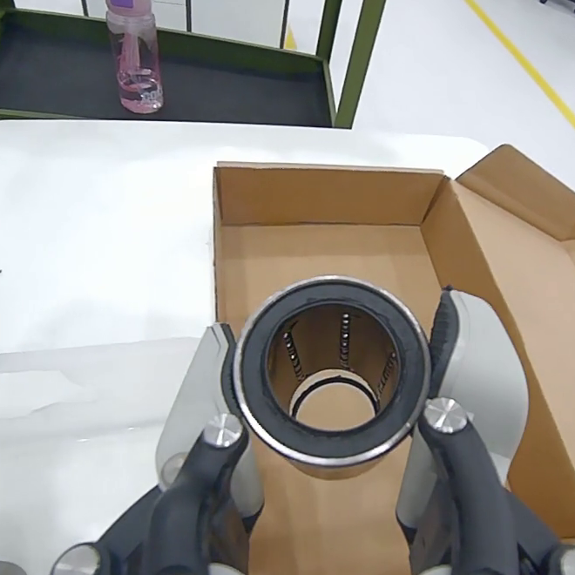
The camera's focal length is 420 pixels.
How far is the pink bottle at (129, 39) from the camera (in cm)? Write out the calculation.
True span ≈ 7.4 cm
Edges: (112, 42), (156, 35)
Span in pixels = √((156 - 112)² + (42 - 35)²) = 45 px
Depth = focal length · true span / span in pixels = 420 · 7.4 / 45 = 69.1 cm
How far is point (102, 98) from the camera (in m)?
0.738
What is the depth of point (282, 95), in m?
0.847
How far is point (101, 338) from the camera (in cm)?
31.9
